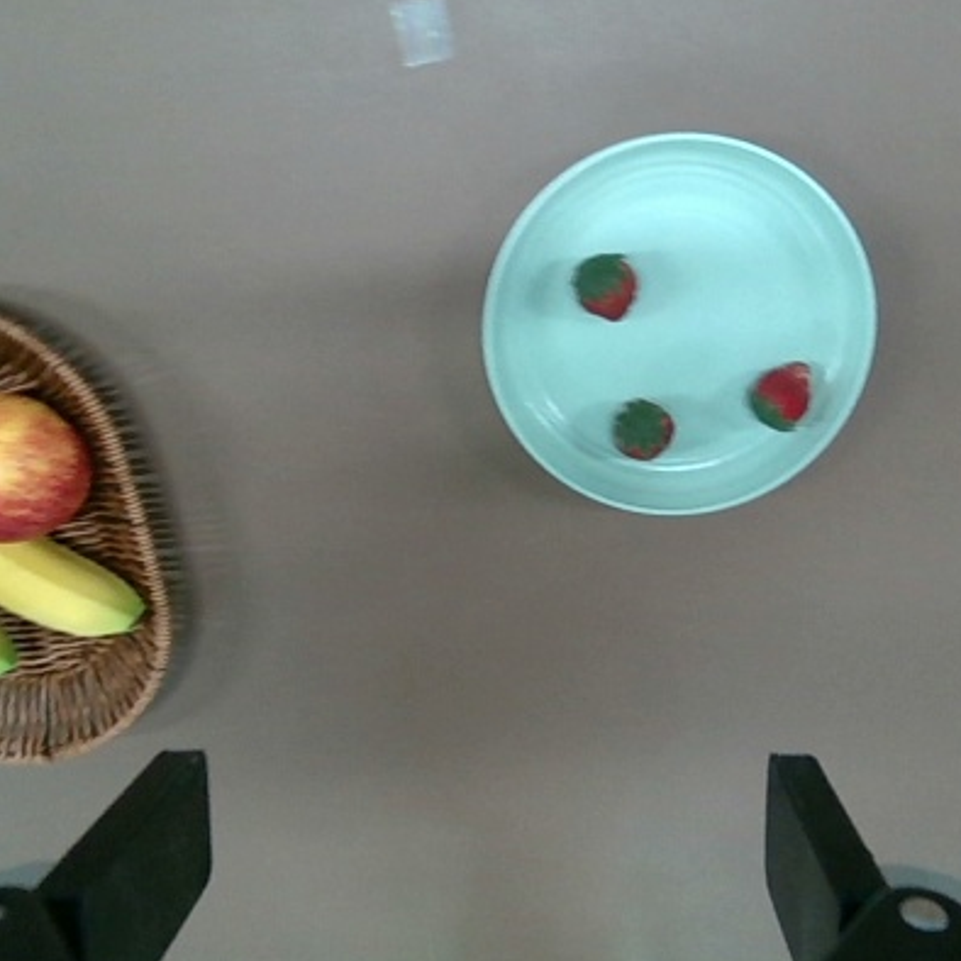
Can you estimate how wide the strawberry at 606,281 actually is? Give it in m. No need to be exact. 0.03
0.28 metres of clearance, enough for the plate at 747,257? Yes.
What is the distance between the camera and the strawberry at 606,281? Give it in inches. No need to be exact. 18
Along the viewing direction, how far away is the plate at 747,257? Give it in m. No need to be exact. 0.48
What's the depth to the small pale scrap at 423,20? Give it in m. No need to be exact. 0.45
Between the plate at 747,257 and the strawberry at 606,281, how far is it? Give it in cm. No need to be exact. 8
